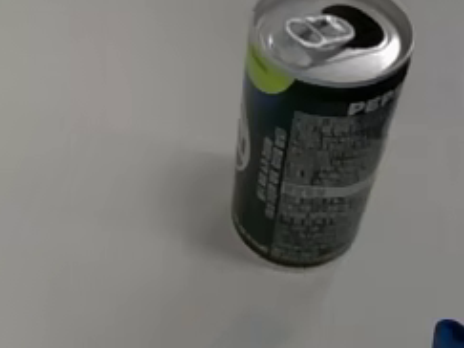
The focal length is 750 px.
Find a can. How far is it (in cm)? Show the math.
Location: (317, 146)
Edge pixels: (241, 109), (387, 138)
Size in pixels = √((387 − 241)² + (138 − 109)²) = 149 px
Real size ≈ 4.9 cm
Depth = focal length × real size ÷ size in pixels = 750 × 4.9 ÷ 149 = 24.7 cm
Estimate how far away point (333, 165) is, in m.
0.25
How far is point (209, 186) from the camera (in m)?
0.33
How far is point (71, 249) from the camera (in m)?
0.31
